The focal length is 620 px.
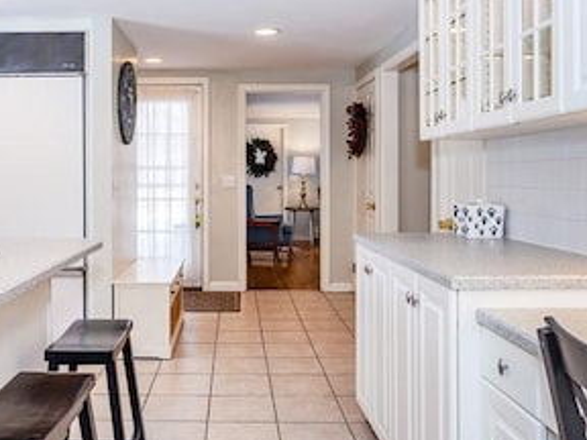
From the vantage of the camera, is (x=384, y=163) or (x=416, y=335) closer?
(x=416, y=335)

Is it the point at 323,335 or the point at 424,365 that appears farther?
the point at 323,335

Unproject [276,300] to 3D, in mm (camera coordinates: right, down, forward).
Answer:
(-190, 736, 5889)

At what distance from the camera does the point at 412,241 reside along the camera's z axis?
2728mm

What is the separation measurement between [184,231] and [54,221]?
7.55ft

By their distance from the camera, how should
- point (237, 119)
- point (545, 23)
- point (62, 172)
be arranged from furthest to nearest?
point (237, 119), point (62, 172), point (545, 23)

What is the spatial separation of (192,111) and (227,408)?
351cm

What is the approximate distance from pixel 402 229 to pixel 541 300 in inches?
136

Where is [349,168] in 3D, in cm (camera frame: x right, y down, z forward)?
(52, -52, 616)

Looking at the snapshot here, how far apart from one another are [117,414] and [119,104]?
2545 mm

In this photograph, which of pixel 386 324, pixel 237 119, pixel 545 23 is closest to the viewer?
pixel 545 23

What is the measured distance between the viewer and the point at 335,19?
408cm

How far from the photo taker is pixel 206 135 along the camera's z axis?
599cm

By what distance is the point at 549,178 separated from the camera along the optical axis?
2.53 meters

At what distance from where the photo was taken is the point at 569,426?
122 cm

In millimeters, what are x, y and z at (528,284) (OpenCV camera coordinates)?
(637, 170, 1839)

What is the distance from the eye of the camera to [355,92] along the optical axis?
6.07m

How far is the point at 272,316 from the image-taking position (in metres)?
5.25

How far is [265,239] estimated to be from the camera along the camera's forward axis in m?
7.98

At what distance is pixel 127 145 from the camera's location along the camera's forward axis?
4.57 m

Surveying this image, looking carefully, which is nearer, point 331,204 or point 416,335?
point 416,335

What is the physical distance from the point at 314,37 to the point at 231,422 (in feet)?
9.39

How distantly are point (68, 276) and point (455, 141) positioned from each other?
246cm
